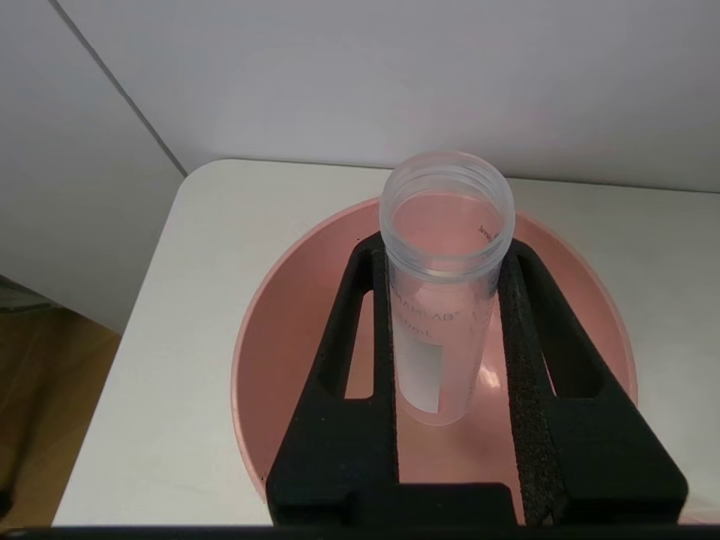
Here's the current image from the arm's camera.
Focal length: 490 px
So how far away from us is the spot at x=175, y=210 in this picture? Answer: Approx. 0.319m
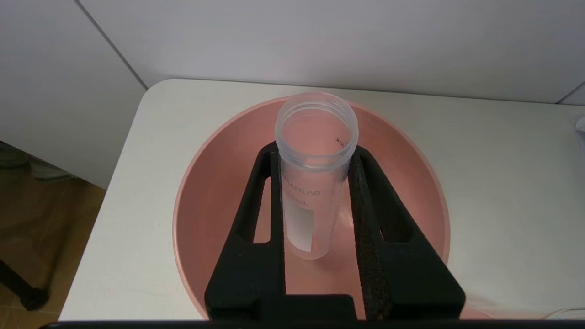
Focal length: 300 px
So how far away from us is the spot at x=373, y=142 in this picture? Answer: Approx. 0.193m
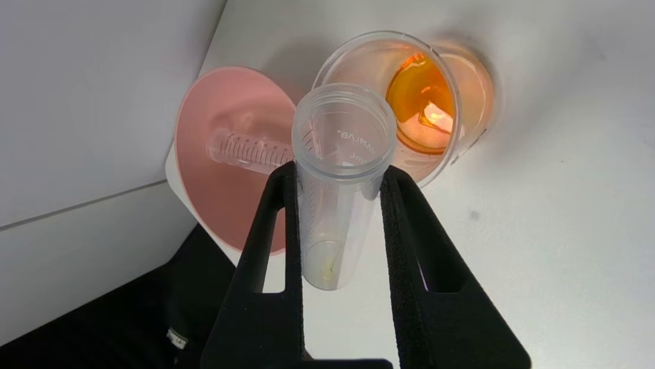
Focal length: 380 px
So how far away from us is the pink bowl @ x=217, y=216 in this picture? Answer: Approx. 0.337m
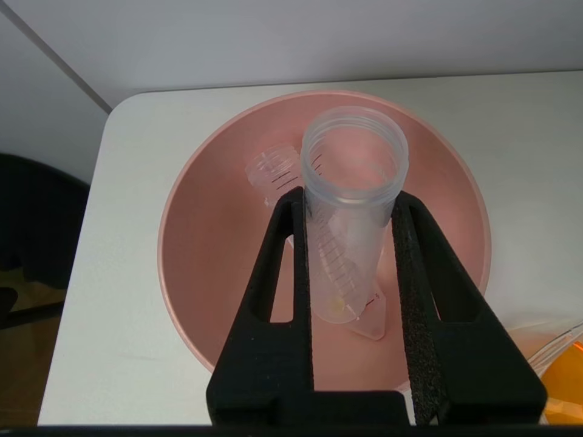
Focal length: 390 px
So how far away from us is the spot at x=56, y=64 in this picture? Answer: Approx. 0.285m
